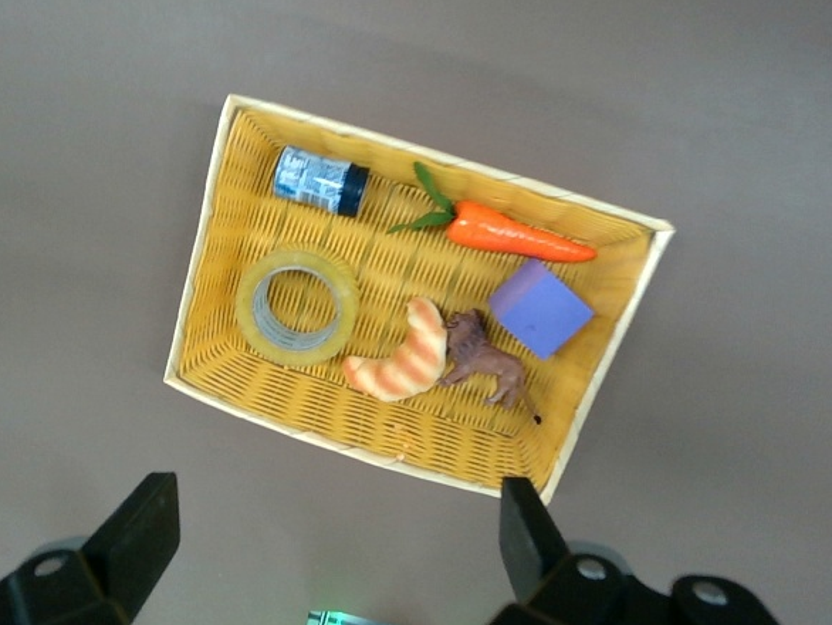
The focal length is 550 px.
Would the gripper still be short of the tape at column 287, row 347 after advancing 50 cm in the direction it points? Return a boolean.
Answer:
False
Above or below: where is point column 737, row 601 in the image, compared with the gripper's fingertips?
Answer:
Point column 737, row 601 appears below the gripper's fingertips in the image.
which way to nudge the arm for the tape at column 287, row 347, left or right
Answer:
My answer: left.
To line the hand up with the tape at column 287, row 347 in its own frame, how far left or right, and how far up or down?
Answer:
It's 7.4 cm to the left and 3.6 cm down.
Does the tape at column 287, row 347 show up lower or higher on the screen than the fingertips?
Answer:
In the camera image, the tape at column 287, row 347 appears higher than the fingertips.
